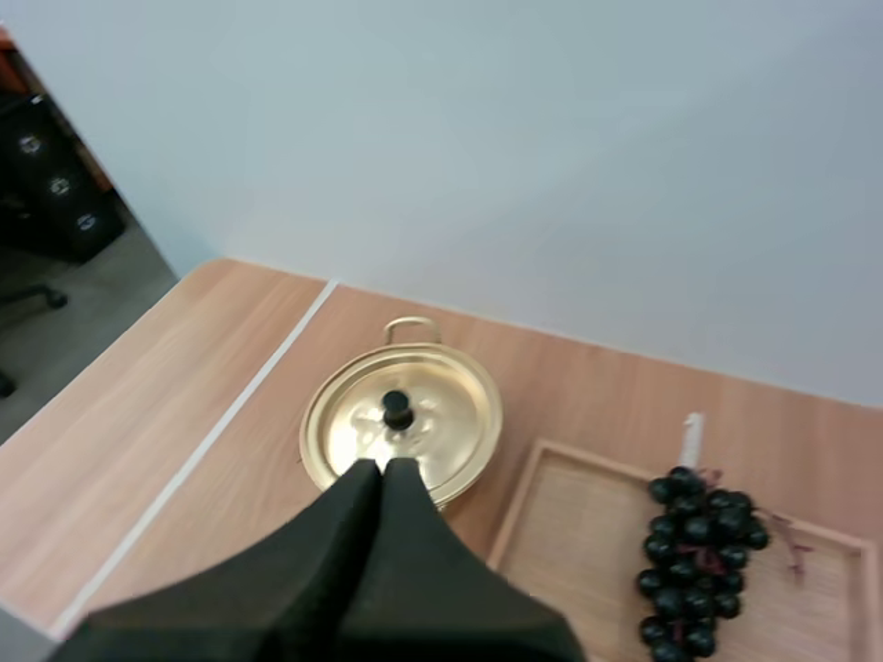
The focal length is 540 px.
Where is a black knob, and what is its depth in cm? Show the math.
Pixel: (396, 406)
Edges: (396, 390), (399, 428)
Span in pixels = √((399 - 396)² + (428 - 390)²) = 38 px
Actual span ≈ 3.2 cm
Depth = focal length × actual span / span in pixels = 540 × 3.2 / 38 = 45.5 cm
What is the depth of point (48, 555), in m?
0.480
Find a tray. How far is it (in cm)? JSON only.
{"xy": [581, 510], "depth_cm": 44.7}
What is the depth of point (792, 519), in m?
0.408
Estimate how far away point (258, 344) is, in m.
0.637
